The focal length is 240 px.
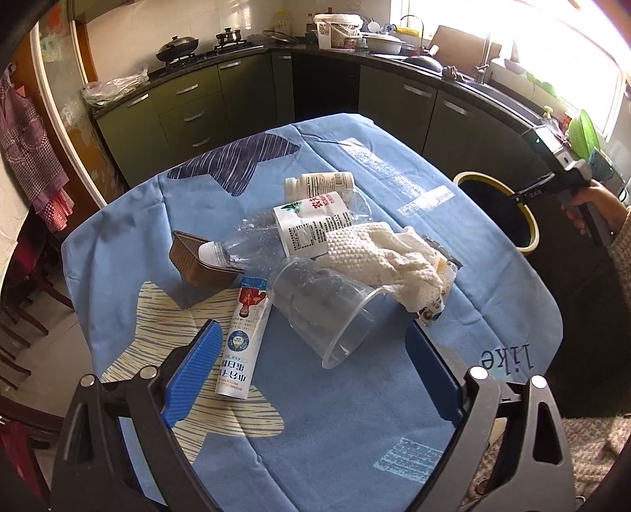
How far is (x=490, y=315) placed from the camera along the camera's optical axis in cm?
21.9

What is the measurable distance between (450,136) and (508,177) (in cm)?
25.8

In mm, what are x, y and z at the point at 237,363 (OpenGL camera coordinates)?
(-62, -87, -179)

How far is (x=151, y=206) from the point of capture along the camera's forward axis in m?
0.320

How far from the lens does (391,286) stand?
0.192 meters

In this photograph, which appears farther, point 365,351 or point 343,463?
point 365,351

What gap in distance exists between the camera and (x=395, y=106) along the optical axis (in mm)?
828

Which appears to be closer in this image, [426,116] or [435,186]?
[435,186]

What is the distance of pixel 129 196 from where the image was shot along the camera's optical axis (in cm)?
31.8

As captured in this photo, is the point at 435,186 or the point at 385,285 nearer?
the point at 385,285

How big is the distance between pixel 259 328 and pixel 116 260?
0.259 m

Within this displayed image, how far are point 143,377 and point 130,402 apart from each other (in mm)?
13

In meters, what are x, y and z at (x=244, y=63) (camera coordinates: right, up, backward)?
(-0.471, 1.346, -1.221)

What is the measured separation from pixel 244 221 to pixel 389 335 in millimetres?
184

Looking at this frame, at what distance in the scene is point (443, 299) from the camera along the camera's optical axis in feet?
0.674

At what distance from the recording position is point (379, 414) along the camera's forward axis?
17.5 cm

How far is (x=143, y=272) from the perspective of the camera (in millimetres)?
261

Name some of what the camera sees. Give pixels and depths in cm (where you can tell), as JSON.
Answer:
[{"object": "brown tray", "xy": [197, 260], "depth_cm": 19.4}, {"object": "blue cloth-covered table", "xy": [355, 433], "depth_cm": 16.6}, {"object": "white tube", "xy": [245, 335], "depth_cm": 19.8}, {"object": "clear plastic cup", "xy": [327, 311]}, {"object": "crushed clear bottle", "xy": [252, 240]}, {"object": "white knitted cloth", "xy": [387, 256], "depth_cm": 20.1}]
